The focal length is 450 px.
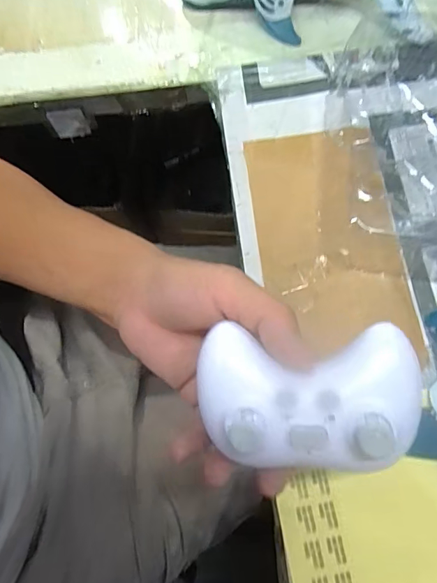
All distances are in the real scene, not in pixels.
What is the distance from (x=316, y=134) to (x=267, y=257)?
123mm

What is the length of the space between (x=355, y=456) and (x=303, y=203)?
20.5 cm

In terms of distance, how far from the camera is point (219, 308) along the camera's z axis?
25.0cm

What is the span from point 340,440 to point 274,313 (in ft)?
0.223

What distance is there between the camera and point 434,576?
1.011ft

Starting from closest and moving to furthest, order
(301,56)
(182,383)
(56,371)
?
1. (182,383)
2. (301,56)
3. (56,371)

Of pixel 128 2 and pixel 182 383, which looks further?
pixel 128 2

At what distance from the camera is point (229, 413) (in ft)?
0.755

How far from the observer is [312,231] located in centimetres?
36.0

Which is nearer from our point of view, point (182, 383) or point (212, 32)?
point (182, 383)

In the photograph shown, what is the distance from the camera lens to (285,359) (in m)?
0.238

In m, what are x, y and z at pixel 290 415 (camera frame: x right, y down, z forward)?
(0.035, 0.059, 0.228)

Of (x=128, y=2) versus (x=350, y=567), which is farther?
(x=128, y=2)

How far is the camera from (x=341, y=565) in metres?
0.312

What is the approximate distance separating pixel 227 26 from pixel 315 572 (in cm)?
45.0

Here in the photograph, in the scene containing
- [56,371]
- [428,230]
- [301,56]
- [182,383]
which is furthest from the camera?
[56,371]

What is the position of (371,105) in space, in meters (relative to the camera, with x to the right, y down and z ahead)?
(0.136, -0.166, 0.381)

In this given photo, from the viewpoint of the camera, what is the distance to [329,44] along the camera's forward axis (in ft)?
1.286

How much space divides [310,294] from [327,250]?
0.124ft

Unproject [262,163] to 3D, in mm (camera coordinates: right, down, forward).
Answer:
(39, -112, 379)

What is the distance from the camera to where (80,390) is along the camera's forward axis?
0.507 m

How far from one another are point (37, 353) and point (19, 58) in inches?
11.47

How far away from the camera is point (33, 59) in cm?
40.3
